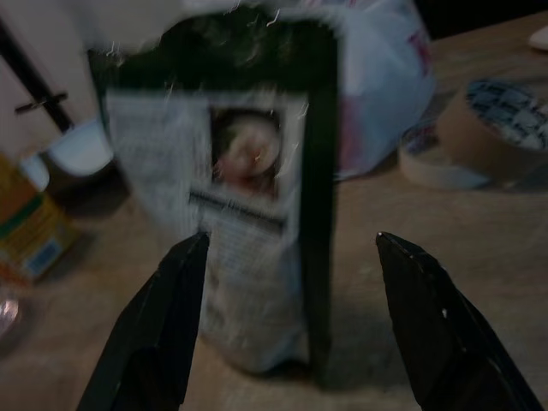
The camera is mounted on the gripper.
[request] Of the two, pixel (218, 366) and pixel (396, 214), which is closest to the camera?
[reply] pixel (218, 366)
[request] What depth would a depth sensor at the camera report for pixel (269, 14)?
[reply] 106 millimeters
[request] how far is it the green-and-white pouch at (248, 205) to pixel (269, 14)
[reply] 66 millimeters
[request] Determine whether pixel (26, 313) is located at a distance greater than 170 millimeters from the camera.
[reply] yes
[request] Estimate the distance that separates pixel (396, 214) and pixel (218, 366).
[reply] 170 millimeters
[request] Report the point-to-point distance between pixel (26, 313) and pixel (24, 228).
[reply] 78 millimeters
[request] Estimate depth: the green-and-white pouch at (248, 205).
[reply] 136 millimeters
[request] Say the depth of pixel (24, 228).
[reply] 324 millimeters
